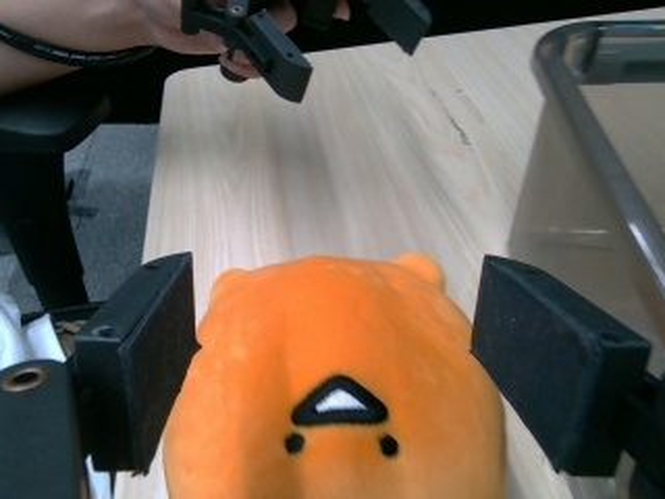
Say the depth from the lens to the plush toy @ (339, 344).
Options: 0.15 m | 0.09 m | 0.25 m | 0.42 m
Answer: 0.15 m
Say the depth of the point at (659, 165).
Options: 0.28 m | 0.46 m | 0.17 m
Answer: 0.28 m
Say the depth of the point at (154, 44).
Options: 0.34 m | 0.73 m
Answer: 0.34 m
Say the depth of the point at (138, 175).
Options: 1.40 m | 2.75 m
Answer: 1.40 m
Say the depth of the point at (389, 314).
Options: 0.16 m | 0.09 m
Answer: 0.16 m
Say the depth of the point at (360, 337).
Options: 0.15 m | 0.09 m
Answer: 0.15 m
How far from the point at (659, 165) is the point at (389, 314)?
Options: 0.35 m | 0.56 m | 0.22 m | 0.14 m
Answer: 0.22 m
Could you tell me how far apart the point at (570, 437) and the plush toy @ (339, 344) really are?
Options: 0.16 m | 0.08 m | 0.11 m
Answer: 0.08 m
